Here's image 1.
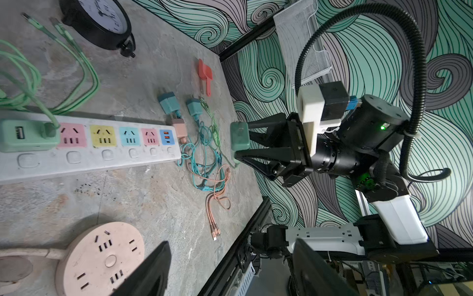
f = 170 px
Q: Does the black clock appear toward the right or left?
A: left
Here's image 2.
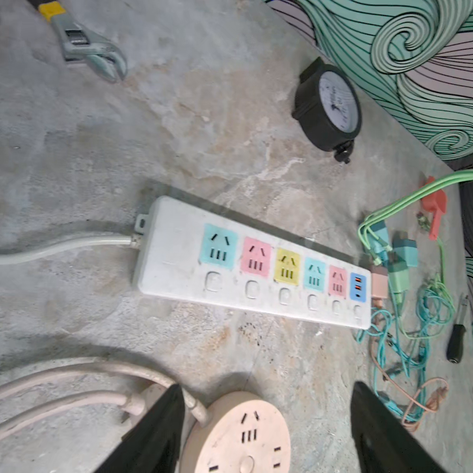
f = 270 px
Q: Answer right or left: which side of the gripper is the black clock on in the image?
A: right
